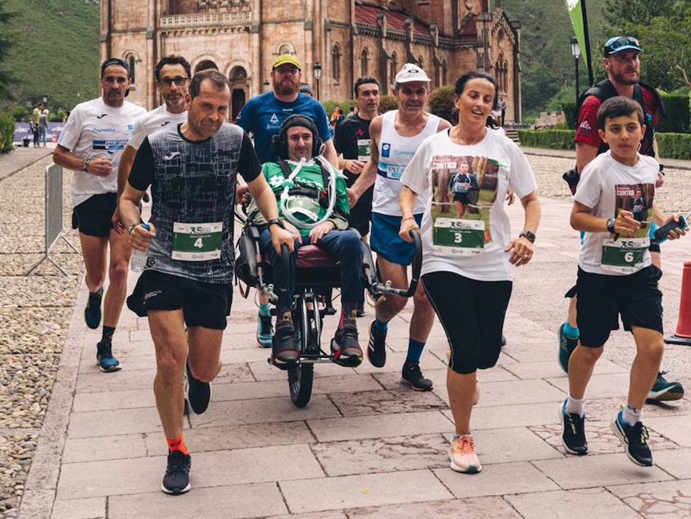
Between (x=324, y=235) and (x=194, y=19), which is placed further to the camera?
(x=194, y=19)

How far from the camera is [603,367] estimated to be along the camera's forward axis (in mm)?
8270

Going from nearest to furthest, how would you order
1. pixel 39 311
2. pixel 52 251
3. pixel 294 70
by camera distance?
pixel 294 70
pixel 39 311
pixel 52 251

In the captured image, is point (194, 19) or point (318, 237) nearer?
point (318, 237)

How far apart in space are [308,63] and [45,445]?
6579 centimetres

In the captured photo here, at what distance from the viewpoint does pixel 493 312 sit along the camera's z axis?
606 centimetres

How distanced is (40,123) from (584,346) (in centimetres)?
5490

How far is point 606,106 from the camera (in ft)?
20.0

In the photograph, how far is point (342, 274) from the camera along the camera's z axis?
7.04 meters

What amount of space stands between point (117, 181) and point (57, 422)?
1.90 m

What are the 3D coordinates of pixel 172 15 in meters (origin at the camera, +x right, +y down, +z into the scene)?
(-10.93, -15.41, 75.53)

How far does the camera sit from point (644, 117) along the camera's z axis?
685 cm

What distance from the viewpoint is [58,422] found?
6.93 meters

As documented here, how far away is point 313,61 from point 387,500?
220 ft

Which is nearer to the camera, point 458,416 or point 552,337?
point 458,416

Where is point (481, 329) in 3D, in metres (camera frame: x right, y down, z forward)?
(0.69, 0.35, 6.10)

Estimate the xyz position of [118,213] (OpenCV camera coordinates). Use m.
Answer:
(-1.23, -0.25, 6.48)

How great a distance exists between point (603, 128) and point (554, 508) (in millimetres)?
2033

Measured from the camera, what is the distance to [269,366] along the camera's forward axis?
8475mm

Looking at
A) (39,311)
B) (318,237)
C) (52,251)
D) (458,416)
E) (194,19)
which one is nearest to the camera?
(458,416)

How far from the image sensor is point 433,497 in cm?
542

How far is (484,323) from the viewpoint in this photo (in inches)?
239

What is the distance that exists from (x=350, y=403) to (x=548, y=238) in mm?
10545
